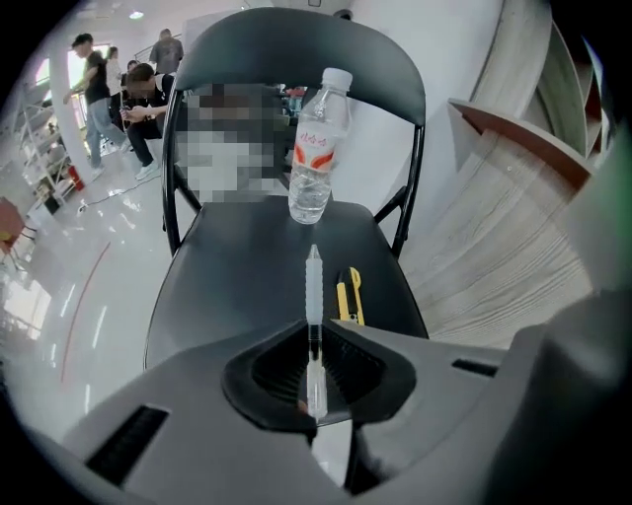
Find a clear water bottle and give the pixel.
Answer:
[316,149]

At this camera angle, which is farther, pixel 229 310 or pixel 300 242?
pixel 300 242

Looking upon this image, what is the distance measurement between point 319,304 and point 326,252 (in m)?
0.15

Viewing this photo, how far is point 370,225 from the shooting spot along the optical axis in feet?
1.04

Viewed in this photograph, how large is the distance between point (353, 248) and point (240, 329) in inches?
8.56

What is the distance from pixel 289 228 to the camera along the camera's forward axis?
26.4 cm

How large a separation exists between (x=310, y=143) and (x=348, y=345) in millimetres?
209

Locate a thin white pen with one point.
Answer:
(313, 286)

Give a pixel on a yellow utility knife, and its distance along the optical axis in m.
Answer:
(347, 297), 0.201 m

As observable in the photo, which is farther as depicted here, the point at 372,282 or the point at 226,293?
the point at 372,282

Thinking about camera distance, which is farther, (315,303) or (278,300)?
(278,300)

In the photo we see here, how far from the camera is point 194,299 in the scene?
162 mm

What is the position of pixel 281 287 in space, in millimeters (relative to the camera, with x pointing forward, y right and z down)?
(199, -45, 50)

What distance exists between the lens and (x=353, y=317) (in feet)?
0.60

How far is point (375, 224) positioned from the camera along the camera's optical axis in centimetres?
32.5

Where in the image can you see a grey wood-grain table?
(493, 248)

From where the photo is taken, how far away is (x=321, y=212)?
0.875 feet

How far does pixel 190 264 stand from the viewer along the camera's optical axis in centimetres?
18.7

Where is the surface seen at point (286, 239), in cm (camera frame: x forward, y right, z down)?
(24.9, -4.8, -2.0)

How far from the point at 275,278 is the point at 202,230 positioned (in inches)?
6.43

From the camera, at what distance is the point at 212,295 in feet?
0.56
